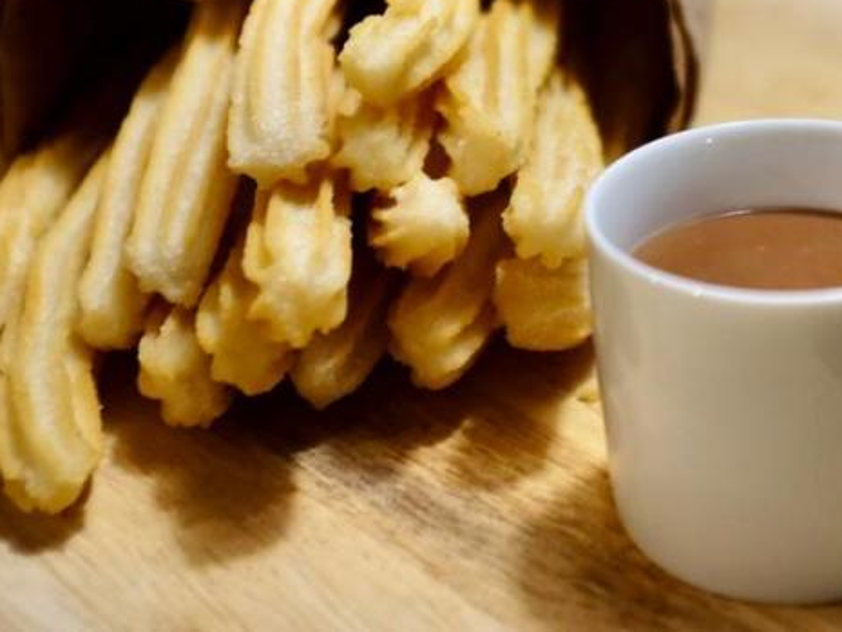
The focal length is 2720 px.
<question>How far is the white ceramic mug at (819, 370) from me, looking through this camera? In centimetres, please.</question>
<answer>Somewhere near 44.4 centimetres.</answer>
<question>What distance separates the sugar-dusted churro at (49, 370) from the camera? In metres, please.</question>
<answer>I'd estimate 0.502 metres.</answer>
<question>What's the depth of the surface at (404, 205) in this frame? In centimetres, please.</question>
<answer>It's about 49.9 centimetres away.</answer>
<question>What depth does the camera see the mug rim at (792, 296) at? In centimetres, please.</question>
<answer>It's about 44.1 centimetres away.</answer>
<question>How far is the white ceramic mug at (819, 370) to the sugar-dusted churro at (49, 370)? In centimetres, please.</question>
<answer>I get 15.0 centimetres.</answer>
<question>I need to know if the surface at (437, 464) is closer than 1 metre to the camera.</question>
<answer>yes</answer>
